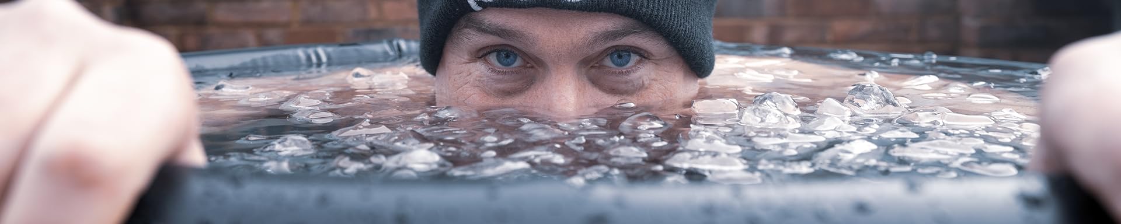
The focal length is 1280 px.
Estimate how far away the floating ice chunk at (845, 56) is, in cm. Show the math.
Edge pixels: (827, 54), (864, 58)
Real size ≈ 2.9 cm
Size in the image = √((864 − 827)² + (58 − 54)²) = 37 px
Depth = focal length × real size ÷ size in the image = 1280 × 2.9 ÷ 37 = 100.3 cm
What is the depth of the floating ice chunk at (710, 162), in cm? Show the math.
Edge pixels: (664, 160), (747, 166)
Real size ≈ 3.2 cm
Size in the image = √((747 − 664)² + (166 − 160)²) = 83 px
Depth = focal length × real size ÷ size in the image = 1280 × 3.2 ÷ 83 = 49.3 cm
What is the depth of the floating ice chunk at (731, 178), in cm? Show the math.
Edge pixels: (706, 177), (762, 178)
Real size ≈ 2.0 cm
Size in the image = √((762 − 706)² + (178 − 177)²) = 56 px
Depth = focal length × real size ÷ size in the image = 1280 × 2.0 ÷ 56 = 45.7 cm
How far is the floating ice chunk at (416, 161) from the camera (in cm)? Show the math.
Edge pixels: (382, 164), (450, 164)
Real size ≈ 2.7 cm
Size in the image = 450 − 382 = 68 px
Depth = focal length × real size ÷ size in the image = 1280 × 2.7 ÷ 68 = 50.8 cm
